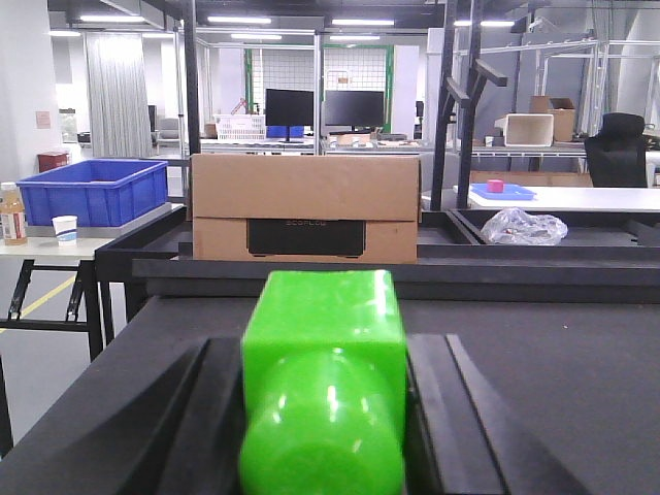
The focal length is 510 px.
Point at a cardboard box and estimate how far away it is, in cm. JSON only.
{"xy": [304, 205], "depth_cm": 100.2}
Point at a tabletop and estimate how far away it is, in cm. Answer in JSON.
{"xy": [87, 246], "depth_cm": 145.9}
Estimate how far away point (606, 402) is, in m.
0.689
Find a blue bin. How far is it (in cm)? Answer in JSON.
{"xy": [93, 191], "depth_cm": 151.5}
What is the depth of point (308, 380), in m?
0.084
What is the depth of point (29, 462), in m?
0.566
